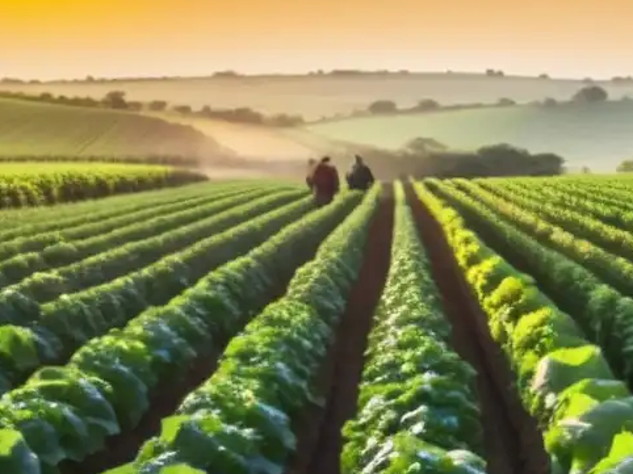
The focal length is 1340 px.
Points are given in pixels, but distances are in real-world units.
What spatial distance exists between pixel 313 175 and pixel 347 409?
34.1 m

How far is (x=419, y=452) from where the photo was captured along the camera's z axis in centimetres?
743

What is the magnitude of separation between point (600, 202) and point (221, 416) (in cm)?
3372

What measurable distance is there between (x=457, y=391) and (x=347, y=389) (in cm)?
542

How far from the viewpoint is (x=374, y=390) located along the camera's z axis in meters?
10.5

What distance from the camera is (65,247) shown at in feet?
87.2

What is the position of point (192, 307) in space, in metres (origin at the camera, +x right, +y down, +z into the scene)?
(-1.58, 0.91, 17.23)

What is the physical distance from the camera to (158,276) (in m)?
21.8

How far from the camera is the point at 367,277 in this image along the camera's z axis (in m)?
27.1

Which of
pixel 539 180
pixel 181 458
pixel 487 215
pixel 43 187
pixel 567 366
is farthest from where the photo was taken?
pixel 539 180

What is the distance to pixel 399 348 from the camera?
12364 mm

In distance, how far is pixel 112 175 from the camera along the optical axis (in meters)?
69.9

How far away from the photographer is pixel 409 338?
1228 cm

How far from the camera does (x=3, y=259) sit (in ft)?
82.6

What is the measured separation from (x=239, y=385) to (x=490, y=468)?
6.91ft

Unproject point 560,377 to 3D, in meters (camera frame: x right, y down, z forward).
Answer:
(1.89, 1.09, 10.31)

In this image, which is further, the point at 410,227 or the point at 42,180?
the point at 42,180

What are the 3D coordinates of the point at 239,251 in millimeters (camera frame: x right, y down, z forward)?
(-1660, 316, 29315)

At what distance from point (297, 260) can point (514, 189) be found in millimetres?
29648

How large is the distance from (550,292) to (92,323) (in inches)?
340

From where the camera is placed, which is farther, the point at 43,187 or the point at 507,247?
the point at 43,187

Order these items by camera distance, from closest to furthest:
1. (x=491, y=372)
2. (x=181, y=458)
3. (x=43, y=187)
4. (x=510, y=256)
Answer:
(x=181, y=458) → (x=491, y=372) → (x=510, y=256) → (x=43, y=187)

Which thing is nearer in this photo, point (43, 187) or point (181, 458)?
point (181, 458)
